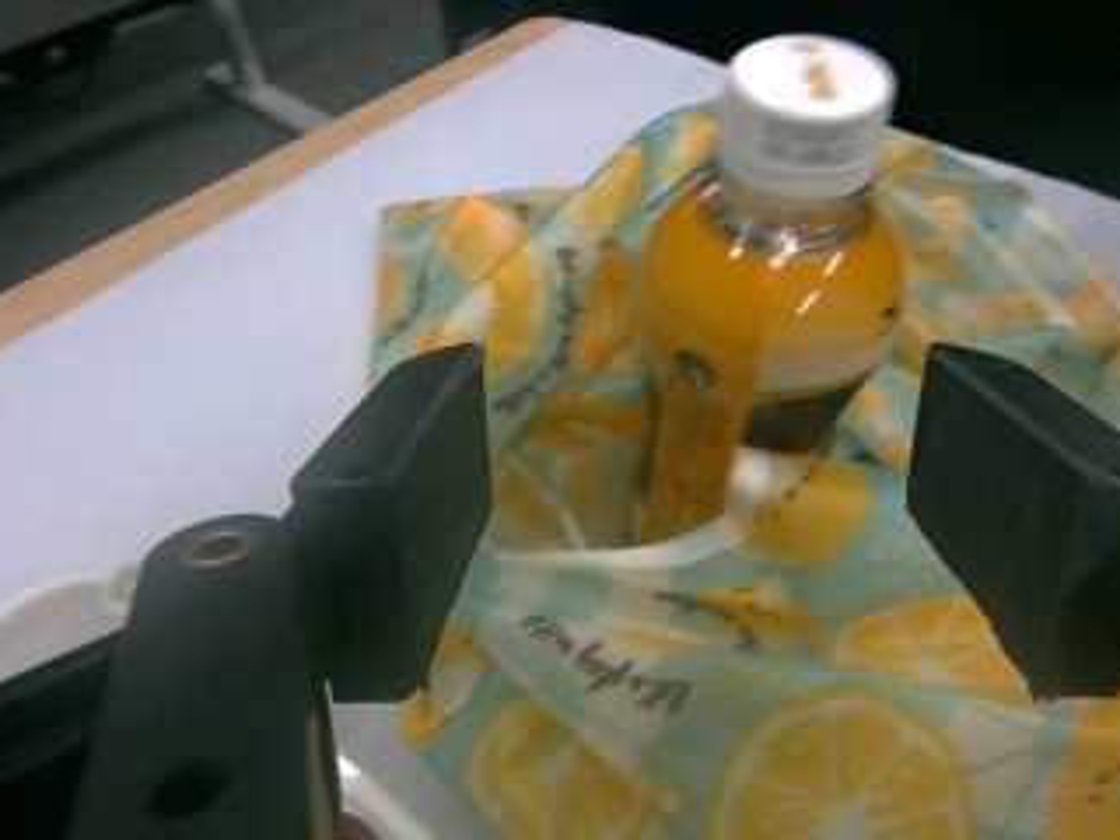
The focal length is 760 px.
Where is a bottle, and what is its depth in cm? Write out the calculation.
Pixel: (775, 281)
Endpoints: (642, 289), (904, 285)
Apparent span = sqrt((904 - 642)**2 + (289 - 285)**2) = 262 px
Physical span ~ 5.4 cm
Distance from the camera = focal length * physical span / apparent span = 760 * 5.4 / 262 = 15.7 cm
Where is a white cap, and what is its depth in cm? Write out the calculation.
Pixel: (810, 85)
Endpoints: (721, 97), (881, 137)
Apparent span = sqrt((881 - 721)**2 + (137 - 97)**2) = 165 px
Physical span ~ 2.9 cm
Distance from the camera = focal length * physical span / apparent span = 760 * 2.9 / 165 = 13.4 cm
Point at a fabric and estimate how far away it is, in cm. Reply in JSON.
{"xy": [740, 680], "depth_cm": 15.7}
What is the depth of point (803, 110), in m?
0.13
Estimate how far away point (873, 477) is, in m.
0.18
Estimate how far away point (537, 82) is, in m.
0.46
